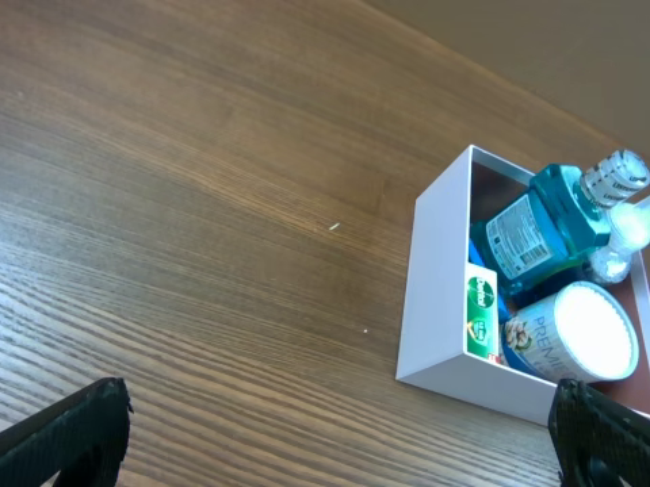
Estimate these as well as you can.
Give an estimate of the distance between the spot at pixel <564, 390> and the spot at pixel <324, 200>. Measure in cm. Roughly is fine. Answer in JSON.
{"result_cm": 33}
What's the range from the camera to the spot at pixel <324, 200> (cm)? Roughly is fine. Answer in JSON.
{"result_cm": 41}
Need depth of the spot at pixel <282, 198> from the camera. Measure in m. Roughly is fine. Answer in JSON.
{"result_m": 0.39}
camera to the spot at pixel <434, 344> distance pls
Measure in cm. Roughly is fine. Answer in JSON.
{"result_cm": 31}
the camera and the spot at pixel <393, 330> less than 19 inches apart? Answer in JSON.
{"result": true}
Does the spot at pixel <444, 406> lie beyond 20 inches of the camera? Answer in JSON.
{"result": false}
